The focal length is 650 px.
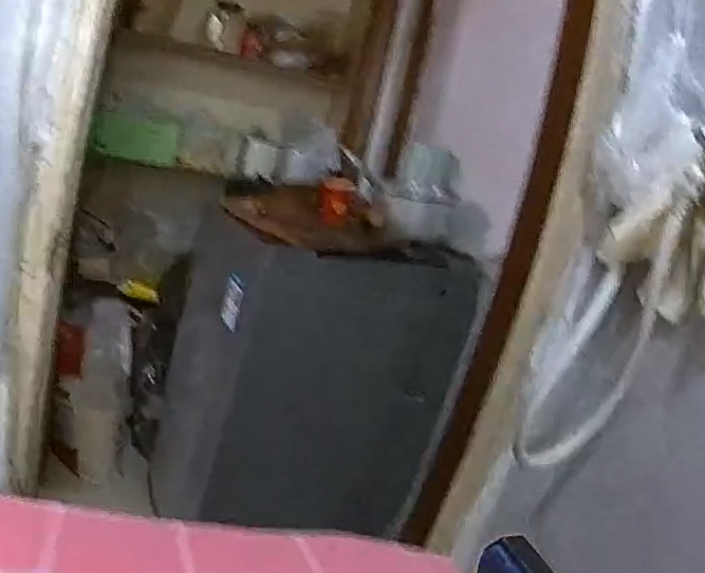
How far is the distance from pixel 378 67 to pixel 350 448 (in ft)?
3.991

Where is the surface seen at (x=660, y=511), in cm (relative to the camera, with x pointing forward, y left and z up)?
(80.3, -44.4, -29.1)

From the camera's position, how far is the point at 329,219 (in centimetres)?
136.4

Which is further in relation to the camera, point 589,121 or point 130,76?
point 130,76

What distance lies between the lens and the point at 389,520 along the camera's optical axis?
4.809 ft

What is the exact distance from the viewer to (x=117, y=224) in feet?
6.441

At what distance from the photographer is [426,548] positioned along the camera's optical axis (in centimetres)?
107.3

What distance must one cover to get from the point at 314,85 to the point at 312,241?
3.501 feet

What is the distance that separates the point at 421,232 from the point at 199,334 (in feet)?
1.799

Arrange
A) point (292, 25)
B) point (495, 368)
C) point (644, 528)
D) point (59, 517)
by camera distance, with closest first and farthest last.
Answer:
1. point (59, 517)
2. point (644, 528)
3. point (495, 368)
4. point (292, 25)

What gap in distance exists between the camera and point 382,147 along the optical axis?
202.0 cm

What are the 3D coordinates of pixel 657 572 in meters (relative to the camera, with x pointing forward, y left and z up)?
(0.770, -0.442, -0.368)

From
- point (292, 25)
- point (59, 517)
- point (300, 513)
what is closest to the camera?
point (59, 517)

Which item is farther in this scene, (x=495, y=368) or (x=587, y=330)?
(x=495, y=368)

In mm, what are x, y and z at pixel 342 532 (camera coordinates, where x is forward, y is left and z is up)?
(1421, 8, -556)

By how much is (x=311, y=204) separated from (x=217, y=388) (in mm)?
463

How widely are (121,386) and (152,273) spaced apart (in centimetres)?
42.6

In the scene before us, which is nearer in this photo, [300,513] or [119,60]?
[300,513]

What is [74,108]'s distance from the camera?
673 millimetres

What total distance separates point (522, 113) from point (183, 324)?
3.105 ft

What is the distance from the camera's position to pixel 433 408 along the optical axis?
1.411m

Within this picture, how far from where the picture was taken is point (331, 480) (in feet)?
4.452

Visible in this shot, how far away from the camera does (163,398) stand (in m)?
1.715
